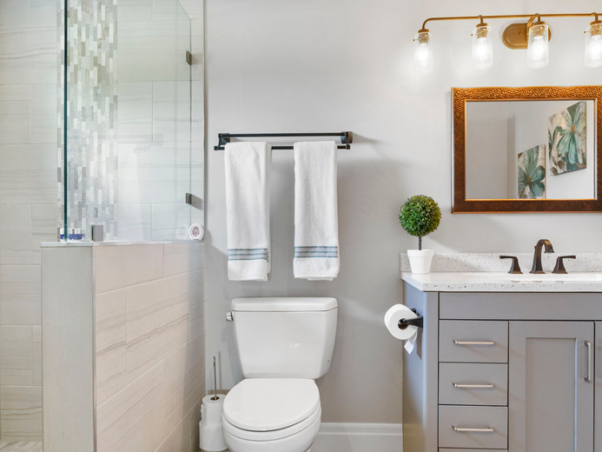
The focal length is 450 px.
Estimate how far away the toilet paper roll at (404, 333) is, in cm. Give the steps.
Edges: (385, 313), (415, 345)
True span ≈ 16.6 cm
Span in pixels = √((415 − 385)² + (345 − 313)²) = 44 px
Depth = focal length × true span ÷ span in pixels = 450 × 16.6 ÷ 44 = 169.8 cm
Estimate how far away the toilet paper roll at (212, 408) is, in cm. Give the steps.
Edges: (214, 394), (208, 426)
True span ≈ 14.1 cm
Span in pixels = √((214 − 208)² + (426 − 394)²) = 33 px
Depth = focal length × true span ÷ span in pixels = 450 × 14.1 ÷ 33 = 192.3 cm
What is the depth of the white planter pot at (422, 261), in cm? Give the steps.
Edges: (406, 254), (434, 254)
True span ≈ 11.8 cm
Span in pixels = 434 − 406 = 28 px
Depth = focal length × true span ÷ span in pixels = 450 × 11.8 ÷ 28 = 189.6 cm
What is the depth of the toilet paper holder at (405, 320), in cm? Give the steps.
Edges: (385, 314), (423, 328)
True span ≈ 14.9 cm
Span in pixels = √((423 − 385)² + (328 − 314)²) = 40 px
Depth = focal length × true span ÷ span in pixels = 450 × 14.9 ÷ 40 = 167.6 cm
